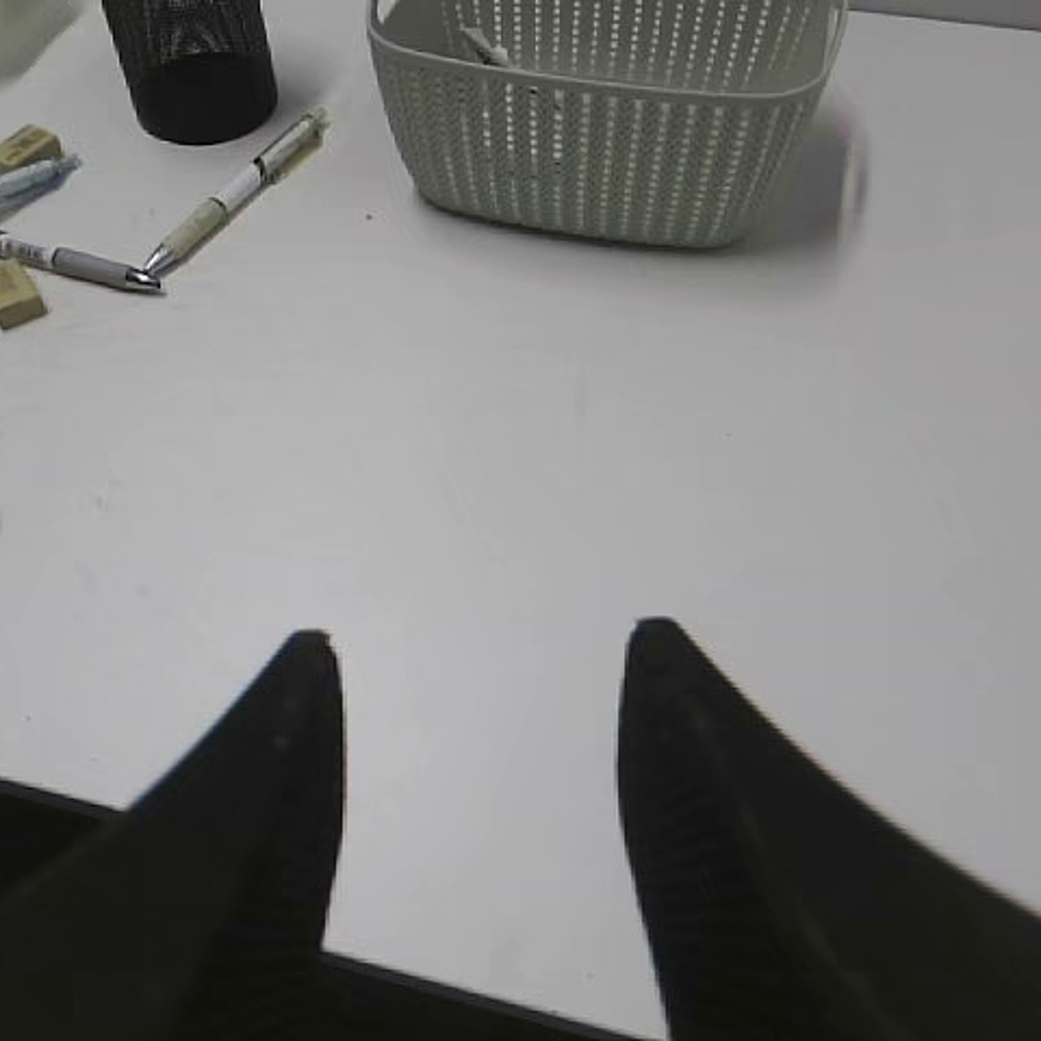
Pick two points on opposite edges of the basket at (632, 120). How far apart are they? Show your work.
Real size: about 18.5 cm
Edges: (391, 123), (807, 123)
Apparent size = 807 - 391 = 416 px
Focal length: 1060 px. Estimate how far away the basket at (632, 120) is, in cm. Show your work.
Depth = focal length * real size / apparent size = 1060 * 18.5 / 416 = 47.1 cm
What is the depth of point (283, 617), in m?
0.388
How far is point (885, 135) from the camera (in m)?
0.560
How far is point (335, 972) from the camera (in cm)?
31.8
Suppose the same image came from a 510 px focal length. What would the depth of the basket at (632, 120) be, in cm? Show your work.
Depth = focal length * real size / apparent size = 510 * 18.5 / 416 = 22.7 cm
